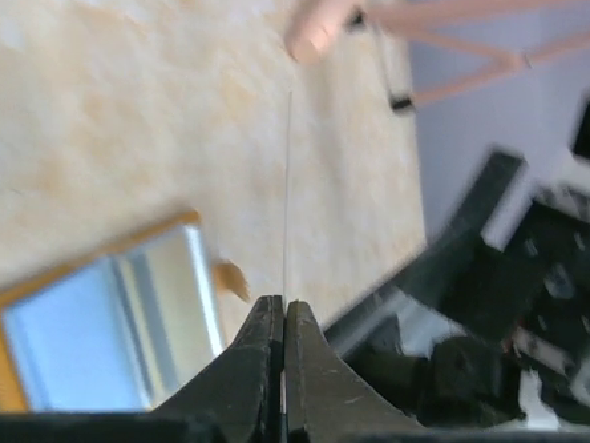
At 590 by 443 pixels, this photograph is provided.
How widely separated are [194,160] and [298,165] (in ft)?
0.432

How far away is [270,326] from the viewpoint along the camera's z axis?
0.118 metres

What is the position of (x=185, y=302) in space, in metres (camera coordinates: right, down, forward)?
(-0.067, 0.049, 0.346)

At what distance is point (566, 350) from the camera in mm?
293

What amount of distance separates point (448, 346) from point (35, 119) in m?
0.397

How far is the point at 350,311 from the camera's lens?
1.868 ft

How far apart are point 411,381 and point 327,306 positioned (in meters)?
0.103

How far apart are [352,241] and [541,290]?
11.06 inches

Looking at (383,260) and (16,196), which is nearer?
(16,196)

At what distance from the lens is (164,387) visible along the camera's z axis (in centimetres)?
32.8

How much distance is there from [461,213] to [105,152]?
7.78 inches

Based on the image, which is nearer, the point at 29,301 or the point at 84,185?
the point at 29,301

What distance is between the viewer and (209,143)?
1.268ft

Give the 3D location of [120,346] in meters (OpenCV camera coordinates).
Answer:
(-0.094, 0.067, 0.305)

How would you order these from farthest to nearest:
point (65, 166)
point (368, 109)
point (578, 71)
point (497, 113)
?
point (497, 113) > point (578, 71) > point (368, 109) > point (65, 166)

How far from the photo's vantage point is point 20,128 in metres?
0.268

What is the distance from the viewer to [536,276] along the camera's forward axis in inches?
12.23

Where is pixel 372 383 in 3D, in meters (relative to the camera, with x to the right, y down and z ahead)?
(0.074, 0.155, 0.545)

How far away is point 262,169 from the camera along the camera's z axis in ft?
1.446

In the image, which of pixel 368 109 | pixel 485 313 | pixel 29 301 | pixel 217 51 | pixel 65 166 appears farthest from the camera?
pixel 368 109

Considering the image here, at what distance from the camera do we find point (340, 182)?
55.6 centimetres

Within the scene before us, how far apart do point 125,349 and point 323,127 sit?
0.294 meters

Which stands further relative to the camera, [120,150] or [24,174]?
[120,150]
